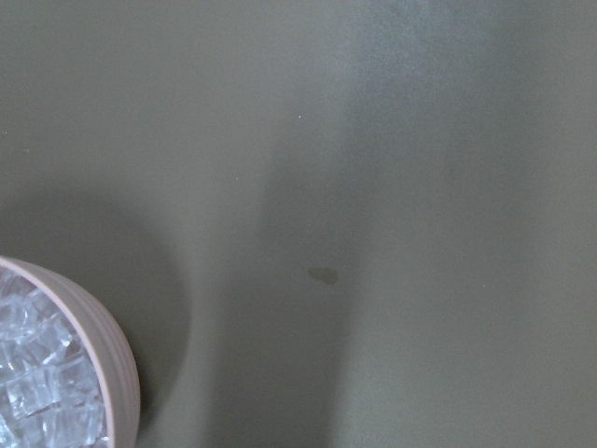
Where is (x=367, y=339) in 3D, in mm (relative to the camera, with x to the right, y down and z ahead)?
(47, 82, 304)

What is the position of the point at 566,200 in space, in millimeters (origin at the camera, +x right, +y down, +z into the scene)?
(181, -15, 292)

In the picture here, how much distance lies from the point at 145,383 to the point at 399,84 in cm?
28.9

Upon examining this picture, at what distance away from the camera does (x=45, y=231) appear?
34.0cm

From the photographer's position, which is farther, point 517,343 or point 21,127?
point 21,127

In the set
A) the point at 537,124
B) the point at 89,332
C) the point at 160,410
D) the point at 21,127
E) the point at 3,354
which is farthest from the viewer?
the point at 21,127

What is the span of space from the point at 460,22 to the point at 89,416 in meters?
0.358

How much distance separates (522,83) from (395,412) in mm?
245

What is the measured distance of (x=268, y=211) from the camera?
318mm

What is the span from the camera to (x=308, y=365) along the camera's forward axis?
0.308 metres

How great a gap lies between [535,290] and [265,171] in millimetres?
205

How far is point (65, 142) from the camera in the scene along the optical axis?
0.342 metres

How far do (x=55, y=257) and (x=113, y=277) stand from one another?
5.1 cm

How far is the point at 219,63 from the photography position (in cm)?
32.8

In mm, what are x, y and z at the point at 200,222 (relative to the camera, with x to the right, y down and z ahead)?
(-75, 0, 324)

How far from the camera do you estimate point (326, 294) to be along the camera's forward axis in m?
0.309

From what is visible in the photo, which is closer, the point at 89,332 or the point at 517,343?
the point at 89,332

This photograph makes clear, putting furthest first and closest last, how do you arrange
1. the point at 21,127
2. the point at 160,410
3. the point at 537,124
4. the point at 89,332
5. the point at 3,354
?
1. the point at 21,127
2. the point at 160,410
3. the point at 537,124
4. the point at 3,354
5. the point at 89,332

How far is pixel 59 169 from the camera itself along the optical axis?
0.341 meters

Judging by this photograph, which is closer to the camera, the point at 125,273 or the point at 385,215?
the point at 385,215

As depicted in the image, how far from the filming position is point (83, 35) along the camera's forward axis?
1.130ft

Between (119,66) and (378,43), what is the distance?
0.200 metres

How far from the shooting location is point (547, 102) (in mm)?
296
